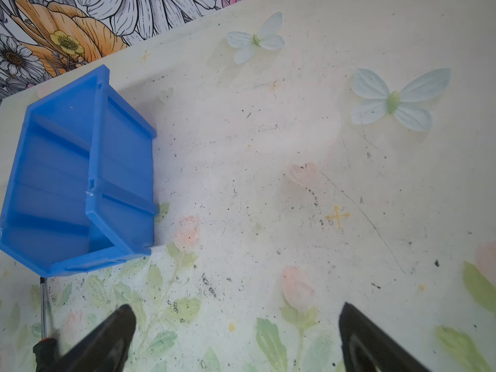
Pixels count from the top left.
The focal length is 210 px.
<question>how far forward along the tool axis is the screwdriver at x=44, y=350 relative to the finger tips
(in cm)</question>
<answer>Approximately 11.4cm.</answer>
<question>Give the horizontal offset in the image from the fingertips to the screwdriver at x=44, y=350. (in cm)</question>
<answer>27.3cm left or so.</answer>
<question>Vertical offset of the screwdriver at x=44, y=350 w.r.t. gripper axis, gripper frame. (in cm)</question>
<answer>That's 23.1cm down, gripper frame.</answer>
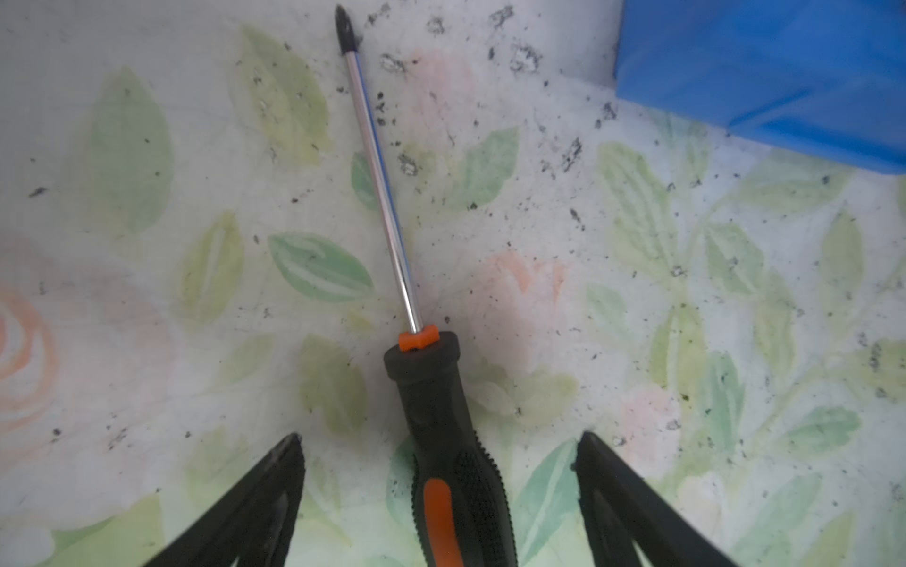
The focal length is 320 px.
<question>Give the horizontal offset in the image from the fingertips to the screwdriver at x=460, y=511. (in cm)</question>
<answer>0.6cm right or so.</answer>
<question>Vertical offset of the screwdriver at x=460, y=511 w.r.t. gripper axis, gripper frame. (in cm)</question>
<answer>That's 1.2cm down, gripper frame.</answer>
